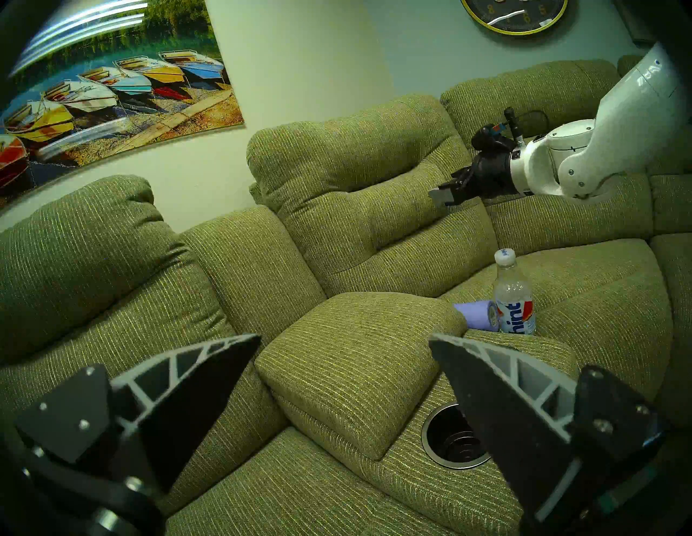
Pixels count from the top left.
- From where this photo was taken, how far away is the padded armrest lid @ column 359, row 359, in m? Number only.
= 0.412
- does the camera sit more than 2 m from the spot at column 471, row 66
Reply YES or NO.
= NO.
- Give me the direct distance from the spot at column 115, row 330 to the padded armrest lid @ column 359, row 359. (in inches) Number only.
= 17.6
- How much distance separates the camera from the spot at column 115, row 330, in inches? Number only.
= 16.6
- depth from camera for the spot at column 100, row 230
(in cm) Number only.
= 41.4
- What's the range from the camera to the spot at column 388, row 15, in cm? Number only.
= 134.5
